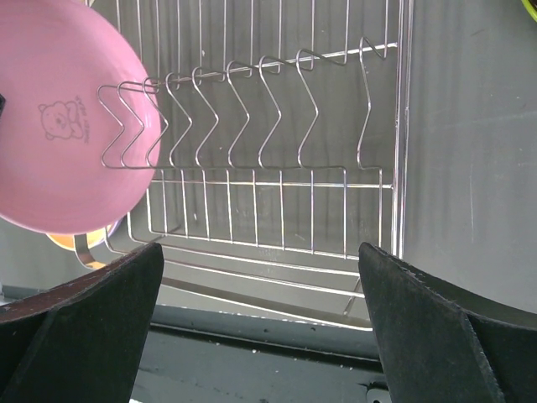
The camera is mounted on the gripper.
Is the dish rack at pixel (280, 172) currently to the right of your hand? True or false?
true
In the wrist camera image, does the pink plate at pixel (60, 50) need to be moved right or left to be at the dish rack at pixel (280, 172)?
right
If the dish rack at pixel (280, 172) were slid to the pink plate at pixel (60, 50), which way would it move in the image, down or up?
up
Would the fingertips overshoot the pink plate at pixel (60, 50) if the gripper advanced 0.3m? True or false?
true
